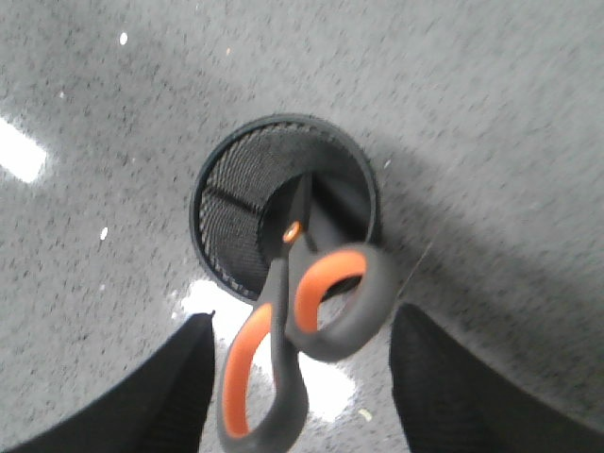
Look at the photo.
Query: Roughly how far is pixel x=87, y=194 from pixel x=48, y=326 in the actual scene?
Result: around 0.096 m
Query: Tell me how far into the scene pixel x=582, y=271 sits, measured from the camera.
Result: around 0.268 m
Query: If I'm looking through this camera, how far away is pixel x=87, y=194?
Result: around 0.339 m
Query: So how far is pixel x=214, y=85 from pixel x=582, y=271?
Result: around 0.265 m
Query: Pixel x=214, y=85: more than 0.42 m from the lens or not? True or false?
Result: false
